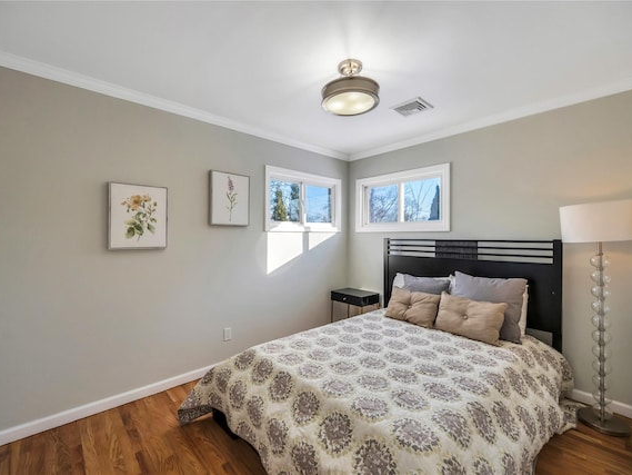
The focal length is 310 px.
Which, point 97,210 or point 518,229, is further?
point 518,229

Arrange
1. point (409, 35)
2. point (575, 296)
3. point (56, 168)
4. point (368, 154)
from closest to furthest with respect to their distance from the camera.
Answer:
point (409, 35)
point (56, 168)
point (575, 296)
point (368, 154)

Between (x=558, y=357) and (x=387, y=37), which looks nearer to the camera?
(x=387, y=37)

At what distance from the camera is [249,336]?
10.5 ft

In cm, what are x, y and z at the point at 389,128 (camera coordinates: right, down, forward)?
(75, -112, 322)

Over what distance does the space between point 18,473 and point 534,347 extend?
3.38m

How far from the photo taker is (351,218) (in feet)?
13.9

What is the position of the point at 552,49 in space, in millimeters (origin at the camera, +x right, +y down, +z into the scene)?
(1424, -1132, 1907)

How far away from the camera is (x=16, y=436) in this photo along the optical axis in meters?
1.96

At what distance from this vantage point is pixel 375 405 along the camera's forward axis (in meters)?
1.47

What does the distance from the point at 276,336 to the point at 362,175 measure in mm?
2289

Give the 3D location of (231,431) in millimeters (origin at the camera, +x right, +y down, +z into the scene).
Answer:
(-524, 1194, 1902)

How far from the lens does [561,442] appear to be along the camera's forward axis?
2041 mm

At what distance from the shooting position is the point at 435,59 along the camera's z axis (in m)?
2.00

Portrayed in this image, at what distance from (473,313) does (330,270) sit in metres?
1.94

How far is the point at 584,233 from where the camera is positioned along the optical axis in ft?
6.87

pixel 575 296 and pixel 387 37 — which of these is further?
pixel 575 296

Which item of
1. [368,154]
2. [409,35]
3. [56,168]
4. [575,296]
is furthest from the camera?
[368,154]

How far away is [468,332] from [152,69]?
2924mm

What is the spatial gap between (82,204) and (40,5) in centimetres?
120

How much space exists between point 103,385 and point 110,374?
8cm

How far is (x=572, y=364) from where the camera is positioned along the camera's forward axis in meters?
2.53

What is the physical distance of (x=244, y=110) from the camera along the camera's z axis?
2.78 m
